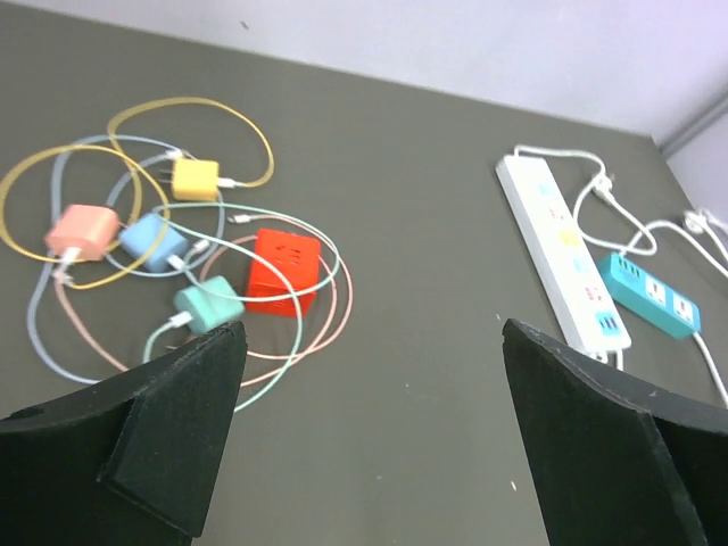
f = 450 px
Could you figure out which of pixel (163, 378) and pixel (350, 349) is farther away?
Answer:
pixel (350, 349)
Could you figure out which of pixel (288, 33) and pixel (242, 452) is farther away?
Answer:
pixel (288, 33)
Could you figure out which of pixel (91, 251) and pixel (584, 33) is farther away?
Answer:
pixel (584, 33)
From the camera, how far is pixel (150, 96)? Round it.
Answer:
about 52 centimeters
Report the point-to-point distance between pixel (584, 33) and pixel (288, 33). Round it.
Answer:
about 45 centimeters
